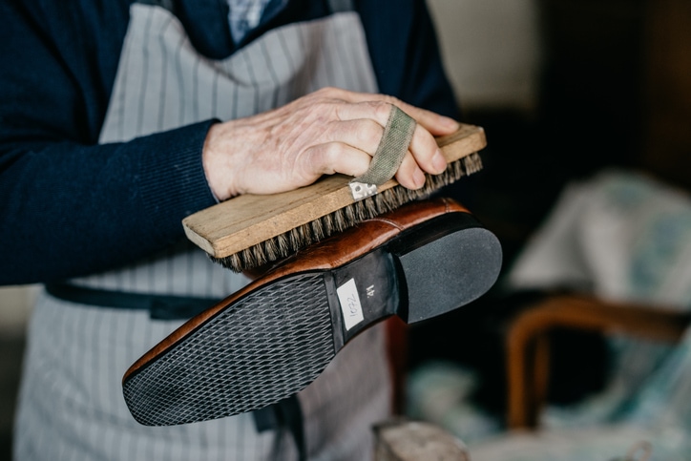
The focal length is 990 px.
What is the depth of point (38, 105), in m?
0.80
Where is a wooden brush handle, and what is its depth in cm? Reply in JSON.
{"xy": [294, 204], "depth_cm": 68.6}
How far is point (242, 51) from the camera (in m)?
0.86
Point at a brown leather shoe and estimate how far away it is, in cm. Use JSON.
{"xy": [312, 313], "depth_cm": 67.6}
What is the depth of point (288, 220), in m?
0.68
